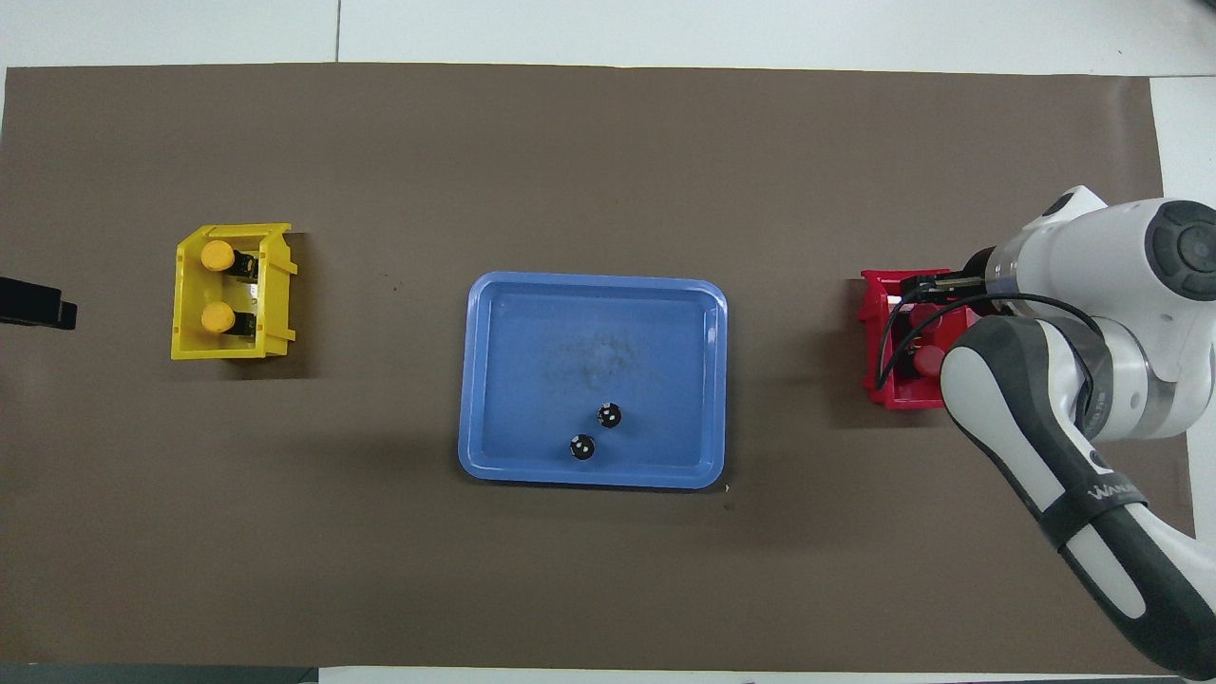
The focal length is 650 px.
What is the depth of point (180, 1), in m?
0.917
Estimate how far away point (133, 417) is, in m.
0.846
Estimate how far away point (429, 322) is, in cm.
86.2
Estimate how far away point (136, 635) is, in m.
0.813
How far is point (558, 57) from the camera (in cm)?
90.6
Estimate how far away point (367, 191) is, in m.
0.882
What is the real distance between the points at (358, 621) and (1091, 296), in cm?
84.0
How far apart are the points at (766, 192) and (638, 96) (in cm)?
21.8
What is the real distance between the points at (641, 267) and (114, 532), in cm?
75.7
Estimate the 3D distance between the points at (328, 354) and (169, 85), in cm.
44.3
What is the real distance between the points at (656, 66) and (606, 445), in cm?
52.0
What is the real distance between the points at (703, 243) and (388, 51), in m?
0.512
